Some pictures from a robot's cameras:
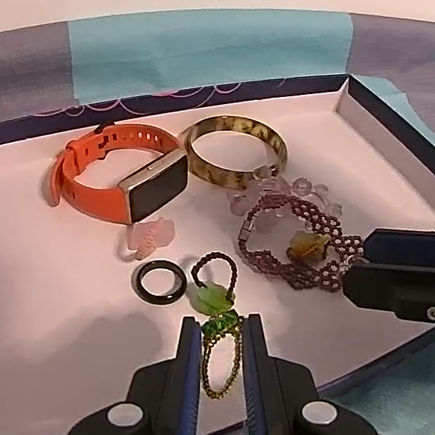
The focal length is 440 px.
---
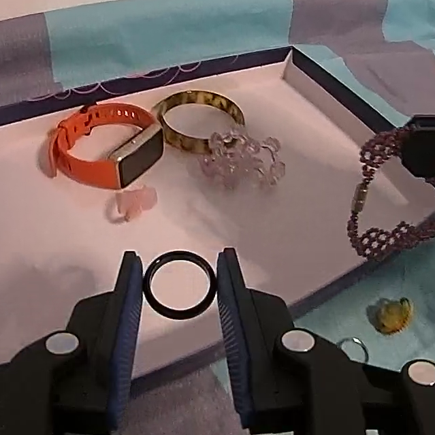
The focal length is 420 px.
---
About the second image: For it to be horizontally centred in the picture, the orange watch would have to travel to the right.
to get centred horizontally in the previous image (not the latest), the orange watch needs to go right.
